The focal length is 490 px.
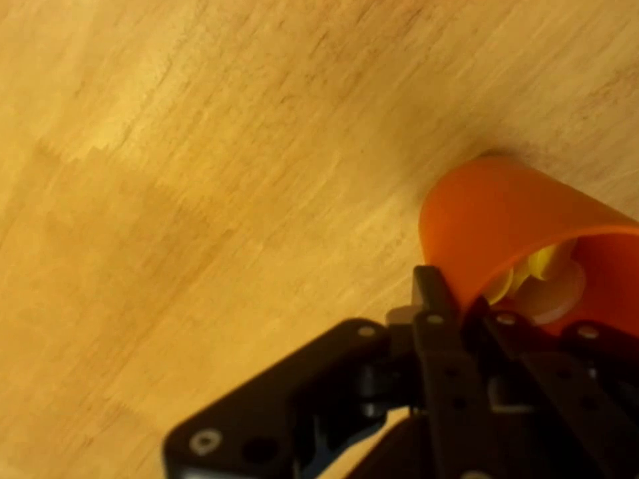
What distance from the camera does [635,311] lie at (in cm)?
16.1

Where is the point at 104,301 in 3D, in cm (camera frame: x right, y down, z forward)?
(-11.9, 3.4, 27.9)

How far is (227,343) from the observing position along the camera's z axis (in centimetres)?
28.6

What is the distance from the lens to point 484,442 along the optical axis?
0.075 metres

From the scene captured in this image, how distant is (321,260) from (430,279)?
105mm

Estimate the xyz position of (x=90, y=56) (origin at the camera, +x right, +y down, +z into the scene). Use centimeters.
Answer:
(-9.7, -7.8, 21.6)

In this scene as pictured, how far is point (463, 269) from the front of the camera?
14.7 cm

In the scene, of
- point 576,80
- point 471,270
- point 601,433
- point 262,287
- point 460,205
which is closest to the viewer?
point 601,433

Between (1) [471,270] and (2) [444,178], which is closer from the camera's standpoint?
(1) [471,270]

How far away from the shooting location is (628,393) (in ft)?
0.347

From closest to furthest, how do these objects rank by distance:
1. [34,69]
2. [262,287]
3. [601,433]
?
1. [601,433]
2. [34,69]
3. [262,287]

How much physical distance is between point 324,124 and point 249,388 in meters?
0.145

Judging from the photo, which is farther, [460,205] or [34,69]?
[34,69]

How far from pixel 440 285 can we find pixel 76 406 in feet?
0.898

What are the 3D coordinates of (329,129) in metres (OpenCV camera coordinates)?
(0.005, -0.050, 0.220)

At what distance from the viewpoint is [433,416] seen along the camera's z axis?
0.274 ft

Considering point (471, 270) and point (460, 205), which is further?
point (460, 205)

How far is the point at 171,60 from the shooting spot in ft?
0.699

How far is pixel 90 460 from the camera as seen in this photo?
0.347 m

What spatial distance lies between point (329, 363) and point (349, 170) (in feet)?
0.444

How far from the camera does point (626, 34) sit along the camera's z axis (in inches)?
7.42

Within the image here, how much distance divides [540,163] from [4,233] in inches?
10.59

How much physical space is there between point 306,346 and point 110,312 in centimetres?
20.3
